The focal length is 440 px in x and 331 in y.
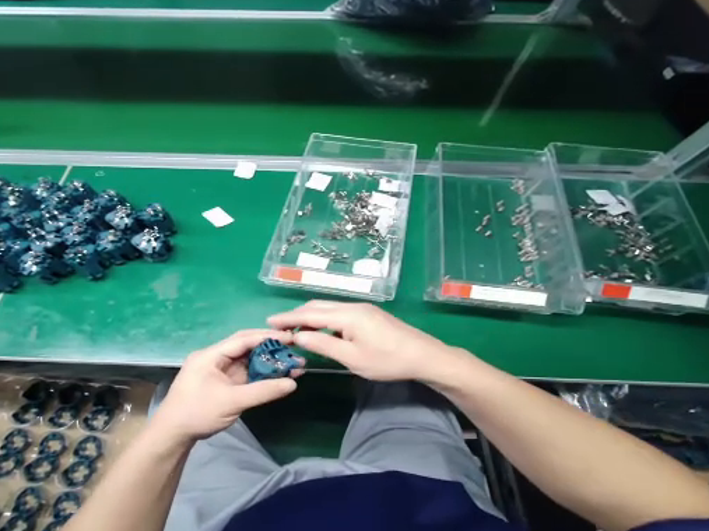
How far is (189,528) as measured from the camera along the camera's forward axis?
1.571ft

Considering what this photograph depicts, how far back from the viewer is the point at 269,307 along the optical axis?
0.529 m

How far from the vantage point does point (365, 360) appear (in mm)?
349

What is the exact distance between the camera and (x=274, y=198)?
2.107ft

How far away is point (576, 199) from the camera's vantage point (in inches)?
28.56

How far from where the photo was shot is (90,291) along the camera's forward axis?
507 mm

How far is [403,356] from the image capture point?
1.139 ft

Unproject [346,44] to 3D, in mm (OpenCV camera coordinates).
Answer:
(-24, -708, 1059)

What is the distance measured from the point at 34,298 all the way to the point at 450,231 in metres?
0.569

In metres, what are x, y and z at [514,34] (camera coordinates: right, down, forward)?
(0.357, -0.706, 1.081)

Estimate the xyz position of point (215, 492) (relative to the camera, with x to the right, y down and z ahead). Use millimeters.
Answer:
(-164, 354, 502)

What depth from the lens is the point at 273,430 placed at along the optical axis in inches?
42.55

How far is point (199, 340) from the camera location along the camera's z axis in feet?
1.602
